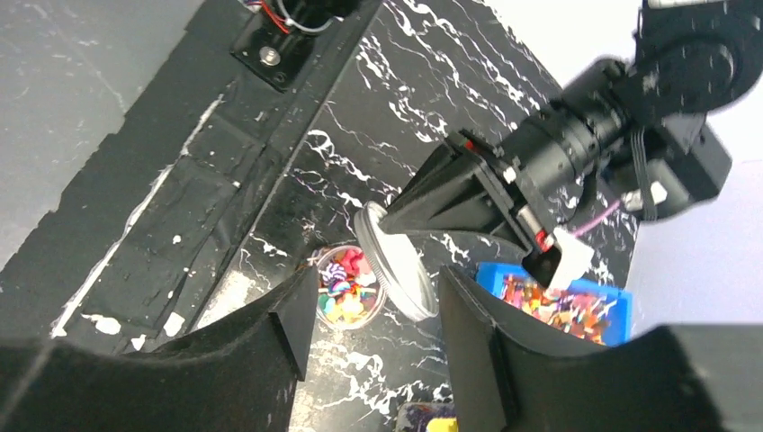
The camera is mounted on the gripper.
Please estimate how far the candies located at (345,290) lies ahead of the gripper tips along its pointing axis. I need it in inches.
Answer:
Roughly 4.9 in
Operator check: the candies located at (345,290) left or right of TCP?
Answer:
Left
